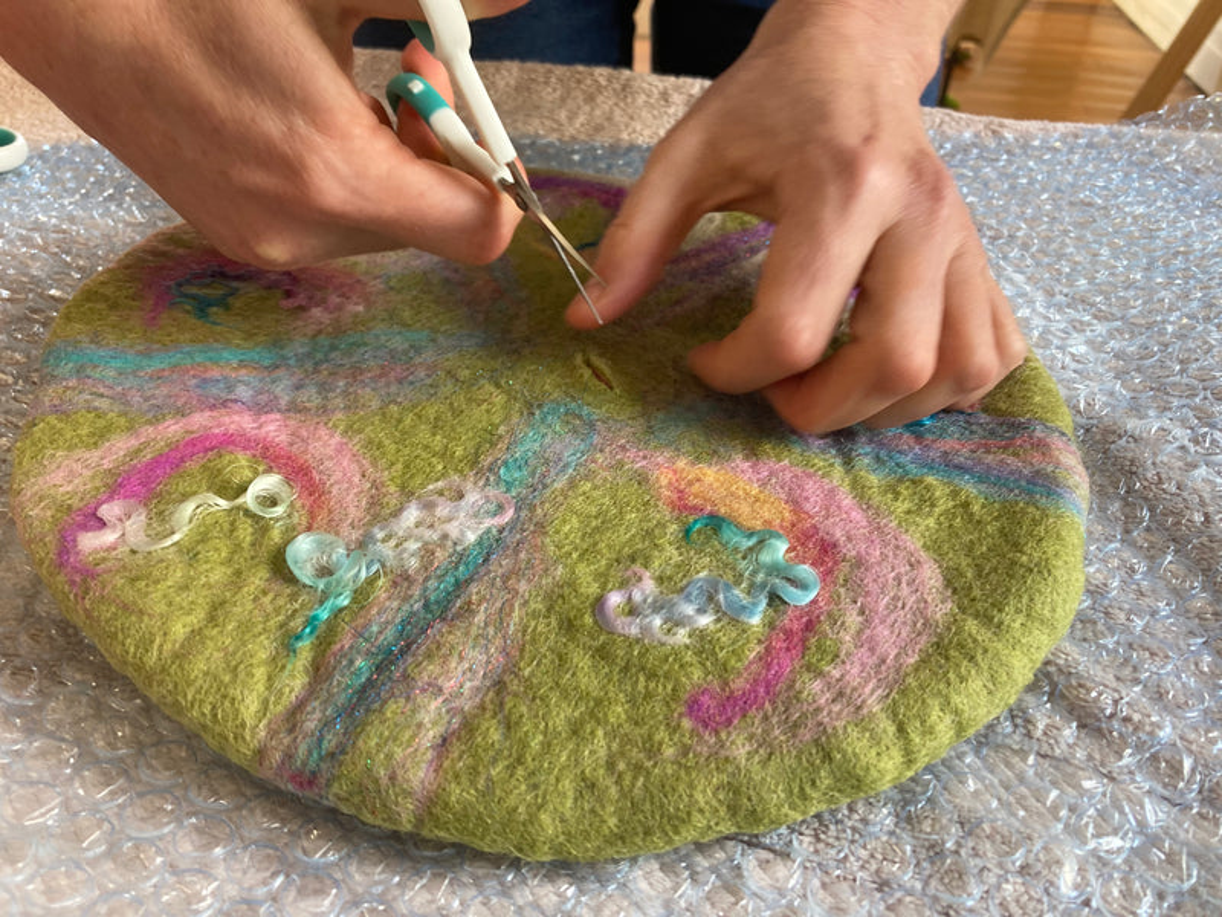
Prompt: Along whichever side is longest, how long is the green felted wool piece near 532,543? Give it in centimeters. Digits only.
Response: 34.0

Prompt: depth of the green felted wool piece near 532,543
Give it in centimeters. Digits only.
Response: 44.3

